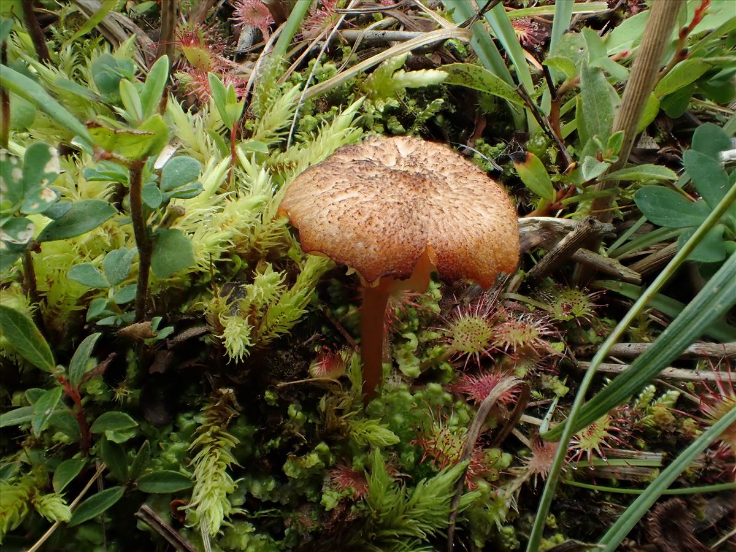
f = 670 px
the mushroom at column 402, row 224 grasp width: 3 cm
